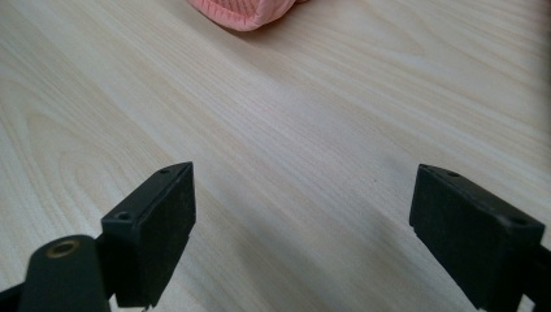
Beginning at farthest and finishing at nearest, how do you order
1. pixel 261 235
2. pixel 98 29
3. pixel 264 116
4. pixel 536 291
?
pixel 98 29 > pixel 264 116 > pixel 261 235 > pixel 536 291

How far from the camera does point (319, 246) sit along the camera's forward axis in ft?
0.38

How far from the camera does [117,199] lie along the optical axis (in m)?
0.13

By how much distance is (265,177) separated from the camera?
131 mm

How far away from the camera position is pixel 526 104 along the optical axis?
0.445 feet

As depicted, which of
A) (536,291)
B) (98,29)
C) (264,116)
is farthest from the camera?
(98,29)

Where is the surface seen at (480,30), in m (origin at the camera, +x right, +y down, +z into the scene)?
(0.116, -0.071, 0.158)

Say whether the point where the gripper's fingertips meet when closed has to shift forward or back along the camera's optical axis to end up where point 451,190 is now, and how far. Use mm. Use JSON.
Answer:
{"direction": "back", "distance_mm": 38}

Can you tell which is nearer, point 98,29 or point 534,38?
point 534,38

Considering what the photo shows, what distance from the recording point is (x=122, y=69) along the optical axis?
168mm

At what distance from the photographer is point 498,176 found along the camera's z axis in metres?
0.12

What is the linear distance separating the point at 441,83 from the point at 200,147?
127mm

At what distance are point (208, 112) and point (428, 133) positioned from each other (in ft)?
0.36

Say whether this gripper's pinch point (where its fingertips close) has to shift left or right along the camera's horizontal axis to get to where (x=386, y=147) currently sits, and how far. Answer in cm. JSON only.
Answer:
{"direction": "right", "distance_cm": 4.4}

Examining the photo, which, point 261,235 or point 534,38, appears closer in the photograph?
point 261,235

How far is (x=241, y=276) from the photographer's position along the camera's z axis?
11.4 centimetres

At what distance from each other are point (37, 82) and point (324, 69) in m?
0.17

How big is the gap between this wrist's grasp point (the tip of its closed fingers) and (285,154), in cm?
2.4

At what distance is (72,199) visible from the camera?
0.442 feet

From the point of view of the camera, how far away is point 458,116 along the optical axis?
13.6 centimetres

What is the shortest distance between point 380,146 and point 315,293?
0.07 metres

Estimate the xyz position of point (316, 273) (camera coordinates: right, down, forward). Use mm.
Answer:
(16, 47, 112)

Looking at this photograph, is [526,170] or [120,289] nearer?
[120,289]

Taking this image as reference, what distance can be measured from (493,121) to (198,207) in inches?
5.68

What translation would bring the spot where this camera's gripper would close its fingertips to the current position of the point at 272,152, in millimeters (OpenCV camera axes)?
(-10, -8, 24)

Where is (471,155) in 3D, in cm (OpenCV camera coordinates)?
(8.9, 0.0, 12.7)

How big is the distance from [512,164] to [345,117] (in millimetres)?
76
